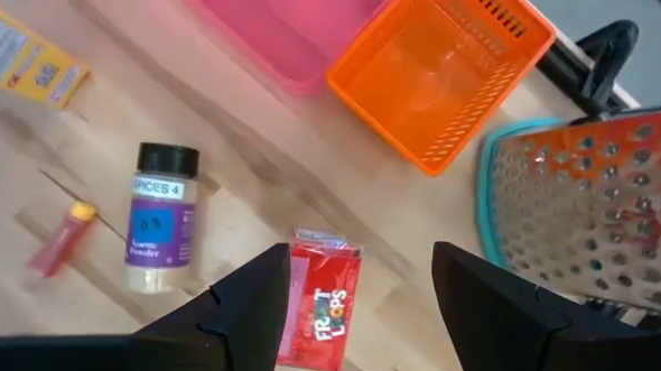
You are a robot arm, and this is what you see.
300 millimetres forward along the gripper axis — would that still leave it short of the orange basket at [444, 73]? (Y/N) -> N
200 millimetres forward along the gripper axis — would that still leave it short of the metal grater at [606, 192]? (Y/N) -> N
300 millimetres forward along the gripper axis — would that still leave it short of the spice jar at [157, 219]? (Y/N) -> N
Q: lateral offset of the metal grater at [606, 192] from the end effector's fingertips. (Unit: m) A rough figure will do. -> right: 0.15 metres
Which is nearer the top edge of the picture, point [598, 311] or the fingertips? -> the fingertips
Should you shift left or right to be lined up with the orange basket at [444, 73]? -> right
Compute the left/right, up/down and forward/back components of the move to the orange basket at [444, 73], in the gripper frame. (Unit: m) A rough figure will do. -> right: 0.09 metres / up: 0.05 metres / forward: 0.25 metres
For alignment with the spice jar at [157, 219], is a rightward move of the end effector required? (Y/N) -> N
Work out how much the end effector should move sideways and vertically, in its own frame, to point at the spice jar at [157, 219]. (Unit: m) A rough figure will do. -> left: 0.14 metres / down: 0.05 metres
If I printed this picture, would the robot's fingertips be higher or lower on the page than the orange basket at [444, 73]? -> lower
